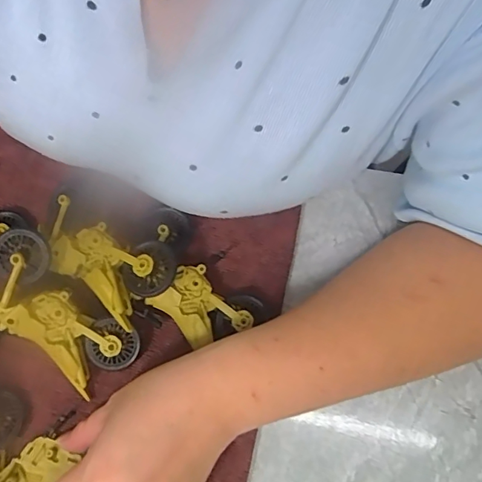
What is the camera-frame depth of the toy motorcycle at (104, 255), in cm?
32.4
